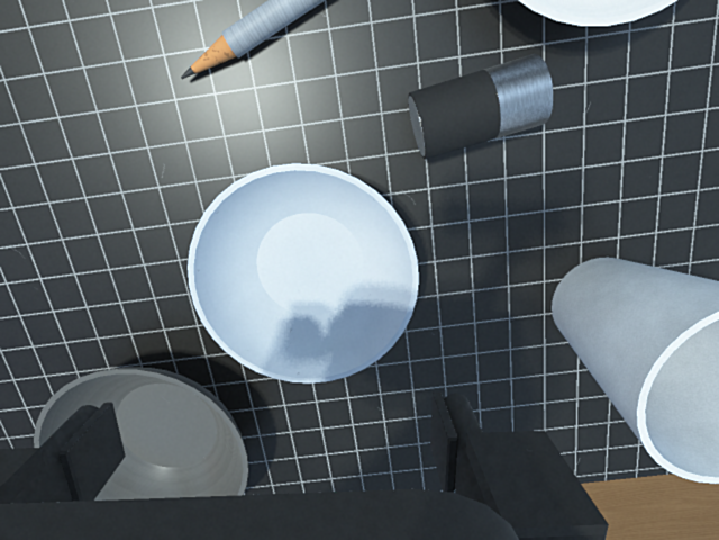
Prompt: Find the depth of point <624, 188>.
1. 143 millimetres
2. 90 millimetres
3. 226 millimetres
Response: 3

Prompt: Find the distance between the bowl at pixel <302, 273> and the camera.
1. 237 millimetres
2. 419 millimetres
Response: 1

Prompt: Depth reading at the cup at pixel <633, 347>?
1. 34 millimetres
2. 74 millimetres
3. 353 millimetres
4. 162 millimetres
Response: 4

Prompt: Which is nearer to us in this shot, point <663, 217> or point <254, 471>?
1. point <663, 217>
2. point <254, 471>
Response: 1

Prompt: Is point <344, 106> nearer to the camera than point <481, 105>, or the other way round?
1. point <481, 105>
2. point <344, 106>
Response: 1

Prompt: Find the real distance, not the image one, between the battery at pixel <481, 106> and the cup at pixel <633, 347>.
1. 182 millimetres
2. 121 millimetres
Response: 2

